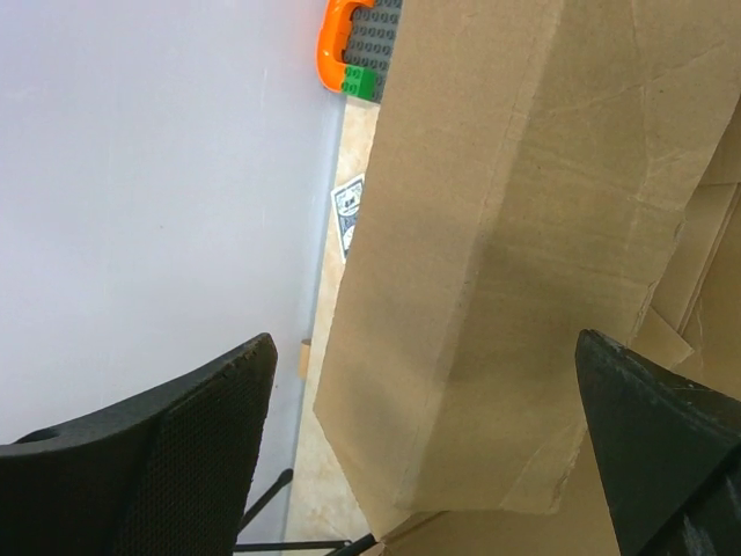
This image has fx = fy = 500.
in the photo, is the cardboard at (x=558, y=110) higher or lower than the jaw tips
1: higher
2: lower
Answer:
1
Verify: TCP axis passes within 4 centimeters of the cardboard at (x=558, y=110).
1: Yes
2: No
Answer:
2
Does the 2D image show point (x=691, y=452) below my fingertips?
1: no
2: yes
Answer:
2
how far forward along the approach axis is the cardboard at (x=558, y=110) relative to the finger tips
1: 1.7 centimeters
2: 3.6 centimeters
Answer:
2
